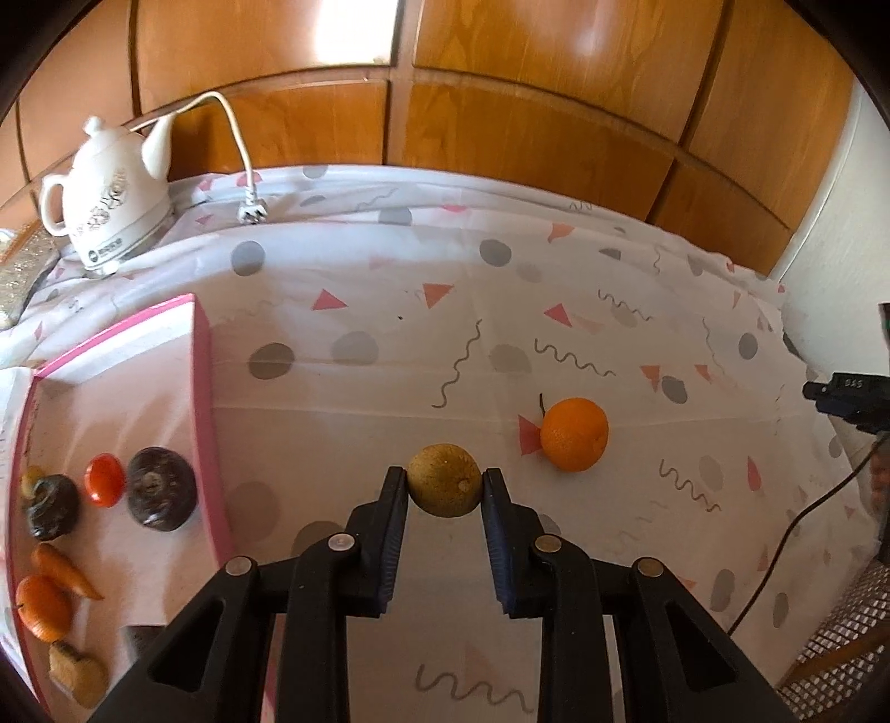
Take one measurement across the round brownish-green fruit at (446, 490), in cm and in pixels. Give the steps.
Physical size ≈ 2.5 cm
Edges: (438, 443), (451, 518)
Apparent size = √((451 - 438)² + (518 - 443)²) = 76 px
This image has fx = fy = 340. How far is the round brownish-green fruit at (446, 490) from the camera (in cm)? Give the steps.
Distance from the camera = focal length · physical size / apparent size = 340 · 2.5 / 76 = 11.2 cm
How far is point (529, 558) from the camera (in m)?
0.072
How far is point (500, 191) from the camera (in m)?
0.365
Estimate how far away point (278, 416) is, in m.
0.173
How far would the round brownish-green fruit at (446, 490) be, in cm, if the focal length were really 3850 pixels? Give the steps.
Distance from the camera = focal length · physical size / apparent size = 3850 · 2.5 / 76 = 126.6 cm
